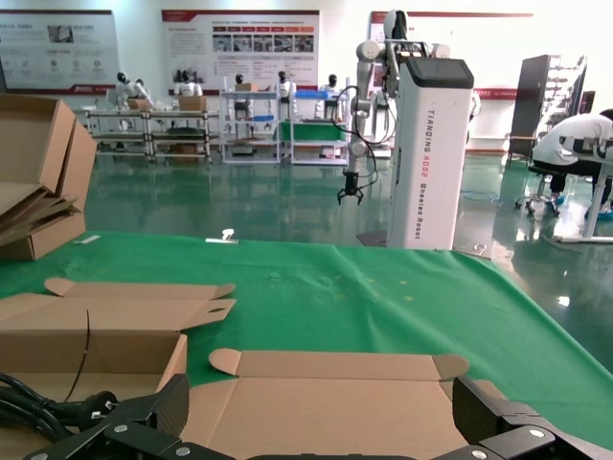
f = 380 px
[INFO] depth at the point at (334, 73) (m): 5.87
[INFO] depth at the point at (200, 103) (m): 5.75
[INFO] depth at the point at (547, 45) (m): 5.26
